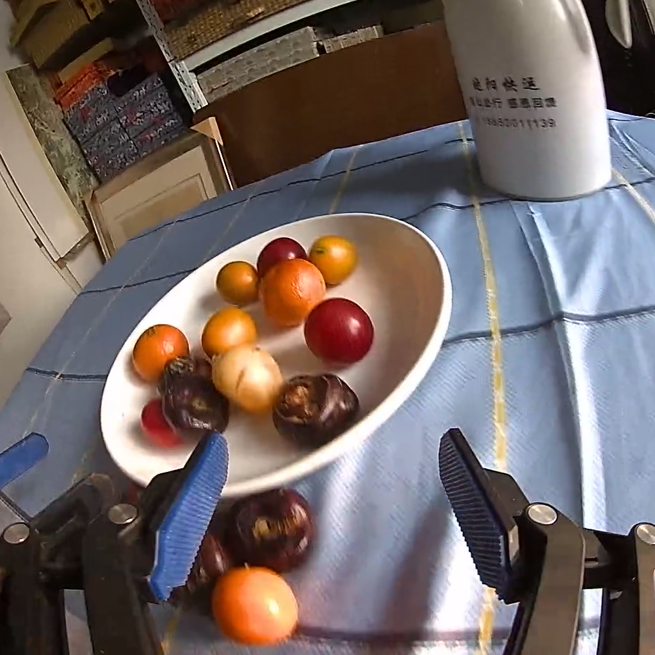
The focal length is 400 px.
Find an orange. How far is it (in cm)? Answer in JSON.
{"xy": [291, 290], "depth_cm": 25.8}
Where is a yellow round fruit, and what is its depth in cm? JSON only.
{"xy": [333, 255], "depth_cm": 28.0}
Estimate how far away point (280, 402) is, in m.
0.20
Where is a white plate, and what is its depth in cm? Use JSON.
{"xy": [401, 276], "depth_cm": 26.5}
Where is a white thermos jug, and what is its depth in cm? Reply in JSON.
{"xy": [522, 44], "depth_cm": 21.4}
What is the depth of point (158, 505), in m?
0.08
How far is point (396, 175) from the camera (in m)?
0.43
